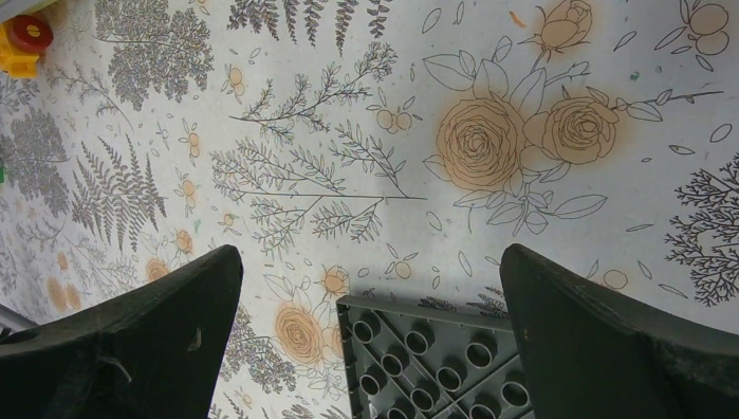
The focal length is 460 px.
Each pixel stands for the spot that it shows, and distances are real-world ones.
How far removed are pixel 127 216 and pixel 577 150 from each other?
344 mm

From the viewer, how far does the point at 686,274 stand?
0.167 metres

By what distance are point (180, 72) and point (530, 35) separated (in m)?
0.222

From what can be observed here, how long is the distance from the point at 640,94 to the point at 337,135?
13.8 centimetres

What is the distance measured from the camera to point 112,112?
0.351 metres

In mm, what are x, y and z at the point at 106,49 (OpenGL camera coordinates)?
(-196, 119, -336)

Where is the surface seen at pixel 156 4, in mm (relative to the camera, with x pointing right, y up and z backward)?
(-138, 133, -292)

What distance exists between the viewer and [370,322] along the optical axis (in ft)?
0.796

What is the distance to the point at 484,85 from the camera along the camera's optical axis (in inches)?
7.50

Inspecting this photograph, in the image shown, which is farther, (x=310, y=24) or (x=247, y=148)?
(x=247, y=148)

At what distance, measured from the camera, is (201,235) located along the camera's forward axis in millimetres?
325

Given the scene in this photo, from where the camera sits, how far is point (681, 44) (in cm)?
15.1

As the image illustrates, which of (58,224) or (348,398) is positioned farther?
(58,224)

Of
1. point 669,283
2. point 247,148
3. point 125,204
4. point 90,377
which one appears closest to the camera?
point 90,377

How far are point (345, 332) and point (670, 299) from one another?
0.511 ft

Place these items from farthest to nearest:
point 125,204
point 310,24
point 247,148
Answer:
1. point 125,204
2. point 247,148
3. point 310,24

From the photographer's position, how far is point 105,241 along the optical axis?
40.6cm

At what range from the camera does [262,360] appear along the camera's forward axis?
321 millimetres

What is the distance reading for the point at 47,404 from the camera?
6.3 centimetres

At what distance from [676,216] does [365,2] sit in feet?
0.519

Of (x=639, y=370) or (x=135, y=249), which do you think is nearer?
(x=639, y=370)

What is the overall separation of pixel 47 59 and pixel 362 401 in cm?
38.3

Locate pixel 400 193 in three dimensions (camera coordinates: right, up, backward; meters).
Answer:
(0.015, 0.008, -0.226)
